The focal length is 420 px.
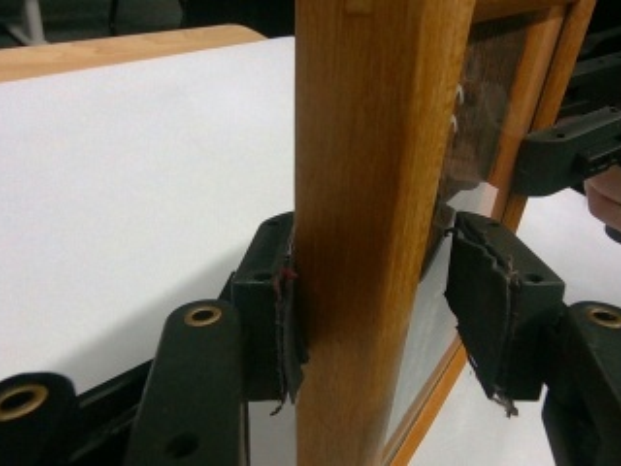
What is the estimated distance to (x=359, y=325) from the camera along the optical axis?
72 mm

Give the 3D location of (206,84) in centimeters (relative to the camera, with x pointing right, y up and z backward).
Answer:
(-9.9, 14.3, -41.3)

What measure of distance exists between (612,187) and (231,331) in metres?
0.212

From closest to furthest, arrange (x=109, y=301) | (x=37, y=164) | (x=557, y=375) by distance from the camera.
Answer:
1. (x=557, y=375)
2. (x=109, y=301)
3. (x=37, y=164)

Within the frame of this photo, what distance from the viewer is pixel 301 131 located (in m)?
0.066

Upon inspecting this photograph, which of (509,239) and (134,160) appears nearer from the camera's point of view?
(509,239)

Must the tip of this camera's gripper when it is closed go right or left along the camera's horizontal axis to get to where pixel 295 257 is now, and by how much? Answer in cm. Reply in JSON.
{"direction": "left", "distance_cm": 2.0}

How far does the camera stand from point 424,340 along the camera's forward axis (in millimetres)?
113

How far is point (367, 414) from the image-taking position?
0.264 feet

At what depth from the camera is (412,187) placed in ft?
0.187

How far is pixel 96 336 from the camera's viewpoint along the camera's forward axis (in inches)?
8.04

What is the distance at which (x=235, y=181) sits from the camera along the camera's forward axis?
315mm

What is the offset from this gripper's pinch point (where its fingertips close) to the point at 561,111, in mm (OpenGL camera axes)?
(91, 60, -61)

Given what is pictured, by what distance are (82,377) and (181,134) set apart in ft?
0.675

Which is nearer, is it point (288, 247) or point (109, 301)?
point (288, 247)

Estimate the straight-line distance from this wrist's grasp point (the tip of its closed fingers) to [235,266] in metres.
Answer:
0.157

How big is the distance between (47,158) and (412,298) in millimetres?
291

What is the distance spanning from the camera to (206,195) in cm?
29.5

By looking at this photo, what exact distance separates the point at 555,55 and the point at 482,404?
7.06 inches

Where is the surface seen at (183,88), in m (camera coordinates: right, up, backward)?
(-0.116, 0.133, -0.395)

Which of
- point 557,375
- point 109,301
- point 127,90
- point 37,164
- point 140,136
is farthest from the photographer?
point 127,90

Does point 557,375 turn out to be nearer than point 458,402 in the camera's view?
Yes

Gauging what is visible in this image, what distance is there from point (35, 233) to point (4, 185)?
4.6cm

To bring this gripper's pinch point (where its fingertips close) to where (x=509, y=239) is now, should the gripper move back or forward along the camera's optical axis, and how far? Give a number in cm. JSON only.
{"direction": "back", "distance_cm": 3.0}

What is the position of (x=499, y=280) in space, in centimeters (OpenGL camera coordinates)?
(3.4, -0.9, -7.3)

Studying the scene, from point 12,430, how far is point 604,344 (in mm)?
79

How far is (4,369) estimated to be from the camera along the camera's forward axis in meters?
0.185
